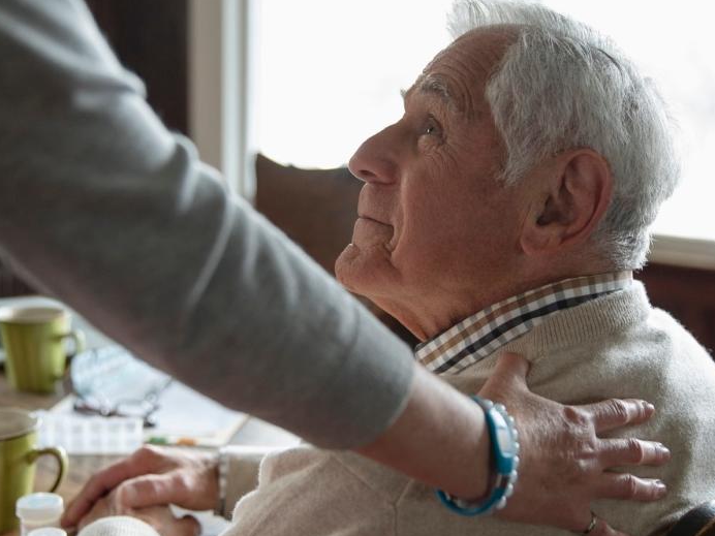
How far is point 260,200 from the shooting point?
7.75 feet

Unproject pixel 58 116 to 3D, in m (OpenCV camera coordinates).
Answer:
(-0.17, -0.09, 0.56)

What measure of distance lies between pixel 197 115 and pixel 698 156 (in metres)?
1.95

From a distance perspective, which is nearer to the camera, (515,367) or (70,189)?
(70,189)

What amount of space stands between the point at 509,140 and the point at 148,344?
554 mm

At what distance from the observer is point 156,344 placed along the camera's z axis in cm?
61

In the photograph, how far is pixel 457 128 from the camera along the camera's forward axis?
111 centimetres

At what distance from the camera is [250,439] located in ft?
5.11

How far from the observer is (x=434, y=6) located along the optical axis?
11.8 feet

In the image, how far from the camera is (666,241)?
10.6 ft

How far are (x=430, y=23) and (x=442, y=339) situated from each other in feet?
9.01

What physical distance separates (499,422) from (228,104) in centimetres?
332

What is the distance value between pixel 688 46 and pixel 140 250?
289 cm

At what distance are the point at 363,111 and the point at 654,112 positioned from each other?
2.82 meters

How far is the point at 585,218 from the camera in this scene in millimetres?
1028

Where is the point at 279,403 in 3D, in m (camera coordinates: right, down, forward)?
(-0.05, 0.09, 0.64)

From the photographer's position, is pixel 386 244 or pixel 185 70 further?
pixel 185 70

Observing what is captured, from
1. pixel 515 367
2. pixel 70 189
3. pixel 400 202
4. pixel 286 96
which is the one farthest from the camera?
pixel 286 96

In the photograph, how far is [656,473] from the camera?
93 centimetres

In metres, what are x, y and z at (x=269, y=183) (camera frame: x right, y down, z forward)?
(-0.21, -0.20, 2.36)

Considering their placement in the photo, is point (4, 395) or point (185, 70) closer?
point (4, 395)

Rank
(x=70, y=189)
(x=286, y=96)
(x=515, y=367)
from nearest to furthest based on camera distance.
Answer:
(x=70, y=189), (x=515, y=367), (x=286, y=96)

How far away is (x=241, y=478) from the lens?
1.36 m
